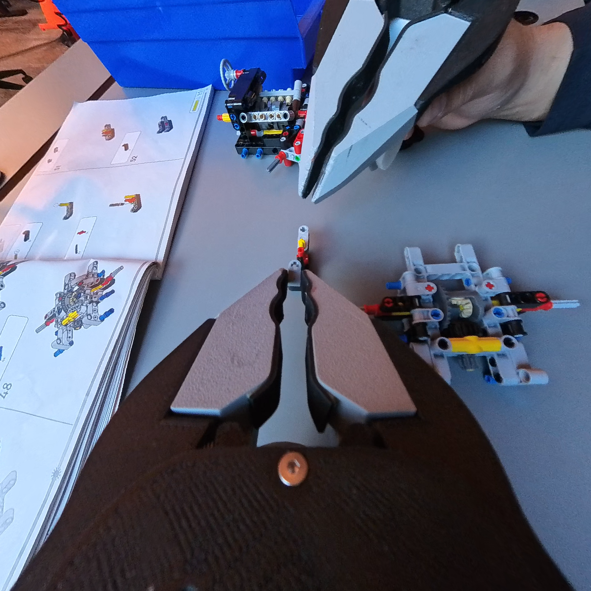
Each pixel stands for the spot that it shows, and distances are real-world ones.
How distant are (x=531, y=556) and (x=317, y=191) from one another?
0.145 metres

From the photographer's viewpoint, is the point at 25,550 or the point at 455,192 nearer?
the point at 25,550

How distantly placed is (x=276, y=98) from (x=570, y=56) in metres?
0.217

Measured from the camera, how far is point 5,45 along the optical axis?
2.309 m

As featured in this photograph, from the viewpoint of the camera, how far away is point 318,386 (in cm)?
7.1

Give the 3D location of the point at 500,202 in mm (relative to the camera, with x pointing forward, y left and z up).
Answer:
(190, -157, 71)

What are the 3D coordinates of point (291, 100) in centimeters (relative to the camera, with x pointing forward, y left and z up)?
(23.3, 0.4, 18.3)

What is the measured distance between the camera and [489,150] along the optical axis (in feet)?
0.696

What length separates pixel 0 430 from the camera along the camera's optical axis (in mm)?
160

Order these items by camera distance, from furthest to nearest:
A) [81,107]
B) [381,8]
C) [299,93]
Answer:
[81,107] > [299,93] > [381,8]

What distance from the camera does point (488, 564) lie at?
1.53 inches

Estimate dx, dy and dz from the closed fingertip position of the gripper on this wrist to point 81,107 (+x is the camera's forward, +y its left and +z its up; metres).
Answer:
(0.176, 0.283, 0.233)

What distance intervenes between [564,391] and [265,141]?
0.933 feet

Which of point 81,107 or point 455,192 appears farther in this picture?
point 81,107

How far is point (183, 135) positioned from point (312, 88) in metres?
0.203

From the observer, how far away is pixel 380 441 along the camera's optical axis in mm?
59

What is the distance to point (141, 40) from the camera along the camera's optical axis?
0.933ft

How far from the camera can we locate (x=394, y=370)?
7.5cm

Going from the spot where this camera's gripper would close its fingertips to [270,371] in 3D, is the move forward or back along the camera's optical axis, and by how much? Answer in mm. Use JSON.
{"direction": "back", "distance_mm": 78}

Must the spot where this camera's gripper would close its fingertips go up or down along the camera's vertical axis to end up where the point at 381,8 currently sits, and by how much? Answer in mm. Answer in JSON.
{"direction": "up", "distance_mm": 136}

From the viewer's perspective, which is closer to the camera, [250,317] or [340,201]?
[250,317]

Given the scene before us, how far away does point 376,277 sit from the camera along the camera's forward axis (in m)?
0.179

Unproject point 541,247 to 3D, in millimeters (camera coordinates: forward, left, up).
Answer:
(170, -169, 33)

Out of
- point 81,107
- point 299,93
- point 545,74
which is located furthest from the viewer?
point 81,107

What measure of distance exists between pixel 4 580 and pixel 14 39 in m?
4.240

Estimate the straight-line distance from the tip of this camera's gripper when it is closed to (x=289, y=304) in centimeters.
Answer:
3.5

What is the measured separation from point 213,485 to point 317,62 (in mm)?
187
